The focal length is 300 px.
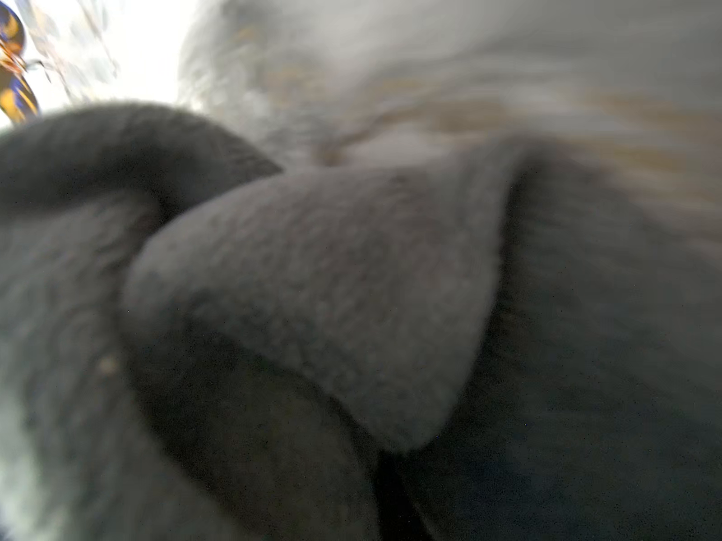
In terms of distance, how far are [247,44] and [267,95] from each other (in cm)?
1.2

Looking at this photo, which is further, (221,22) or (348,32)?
(221,22)

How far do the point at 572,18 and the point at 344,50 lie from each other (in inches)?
1.49

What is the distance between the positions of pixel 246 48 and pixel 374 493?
3.99 inches

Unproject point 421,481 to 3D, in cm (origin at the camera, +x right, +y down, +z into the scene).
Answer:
(1.3, 4.4, 6.8)

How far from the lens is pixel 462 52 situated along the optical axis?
0.05 m

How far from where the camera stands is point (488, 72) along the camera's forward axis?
47 millimetres

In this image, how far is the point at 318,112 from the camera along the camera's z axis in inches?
2.63

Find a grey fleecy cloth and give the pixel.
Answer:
[311, 290]

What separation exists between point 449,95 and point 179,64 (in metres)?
0.09

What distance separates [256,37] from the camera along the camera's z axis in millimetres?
71

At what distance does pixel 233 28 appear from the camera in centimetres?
7.5

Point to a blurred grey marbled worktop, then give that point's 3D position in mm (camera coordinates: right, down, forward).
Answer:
[451,70], at (15, -31, 50)

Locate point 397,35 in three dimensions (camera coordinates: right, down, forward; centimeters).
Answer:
(0.6, -3.8, 5.2)

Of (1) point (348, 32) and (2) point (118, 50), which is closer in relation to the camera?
(1) point (348, 32)

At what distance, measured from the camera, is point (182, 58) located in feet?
0.31

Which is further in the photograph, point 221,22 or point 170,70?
point 170,70

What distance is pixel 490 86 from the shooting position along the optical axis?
0.05 metres

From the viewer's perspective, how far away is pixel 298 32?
0.06m
